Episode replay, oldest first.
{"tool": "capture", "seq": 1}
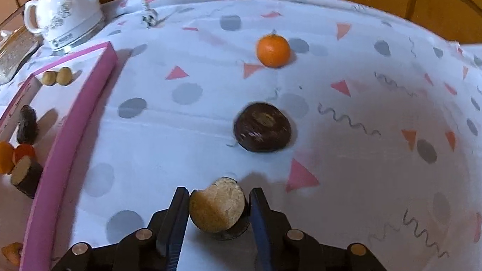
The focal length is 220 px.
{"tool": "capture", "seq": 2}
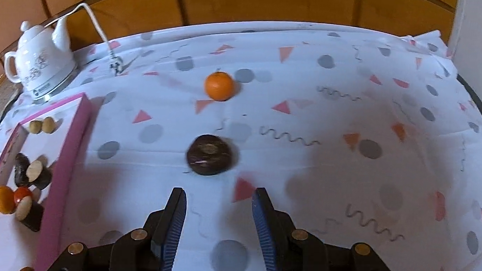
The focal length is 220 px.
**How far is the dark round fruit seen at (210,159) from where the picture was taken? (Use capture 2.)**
195 mm

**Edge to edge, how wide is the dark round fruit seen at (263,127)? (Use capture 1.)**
44 mm

